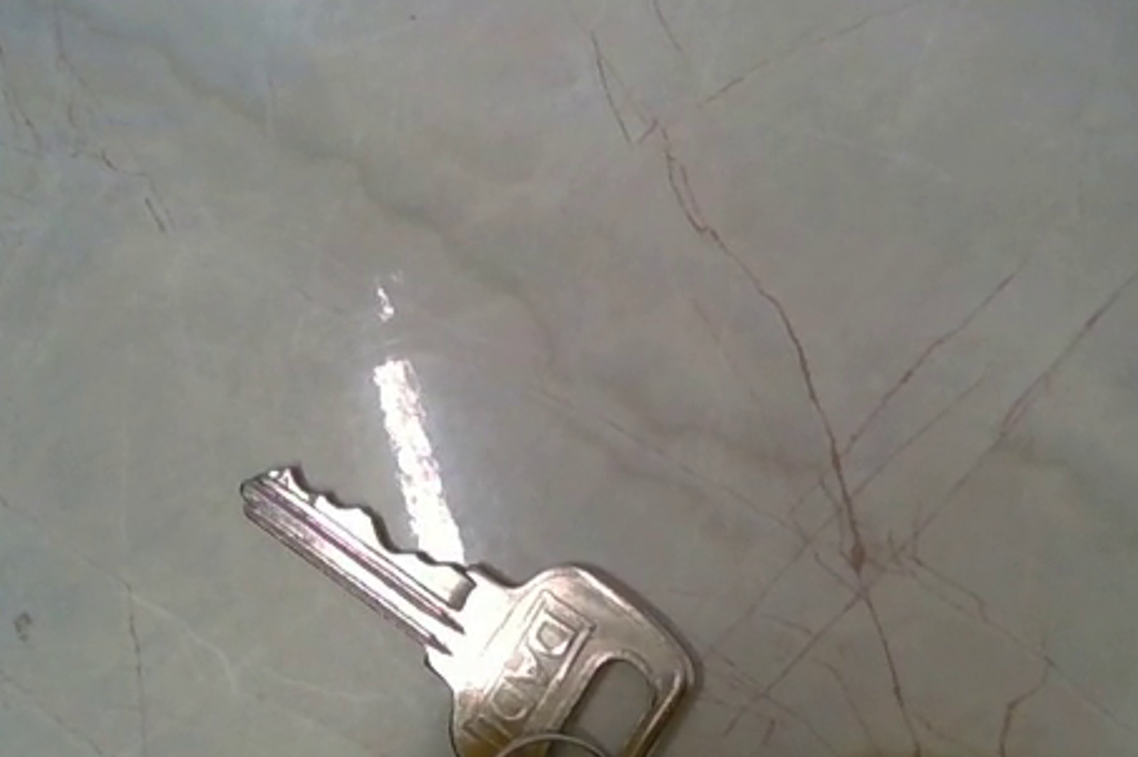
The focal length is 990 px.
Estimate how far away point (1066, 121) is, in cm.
8.8
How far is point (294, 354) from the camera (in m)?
0.108
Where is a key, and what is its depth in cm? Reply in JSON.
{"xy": [517, 647], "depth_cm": 10.1}
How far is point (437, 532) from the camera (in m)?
0.103
